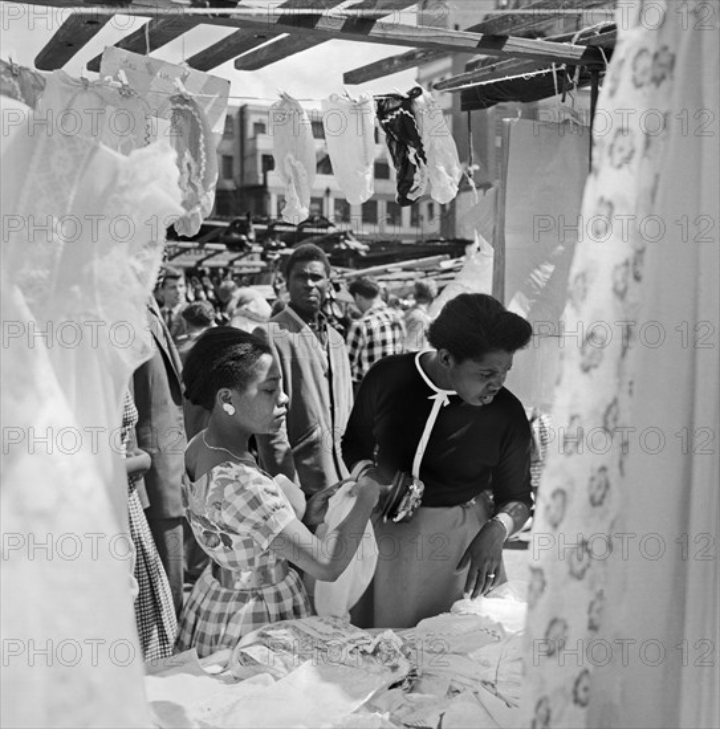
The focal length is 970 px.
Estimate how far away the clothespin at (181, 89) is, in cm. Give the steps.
Opposite edges: (181, 78), (181, 97)
True span: about 6.9 cm
Span in pixels = 97 - 78 = 19 px
Distance from the camera = focal length * true span / span in pixels = 970 * 6.9 / 19 = 352.3 cm
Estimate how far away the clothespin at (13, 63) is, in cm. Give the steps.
Opposite edges: (10, 50), (16, 73)
True span: about 7.7 cm
Span in pixels = sqrt((16 - 10)^2 + (73 - 50)^2) = 24 px
Distance from the camera = focal length * true span / span in pixels = 970 * 7.7 / 24 = 311.2 cm
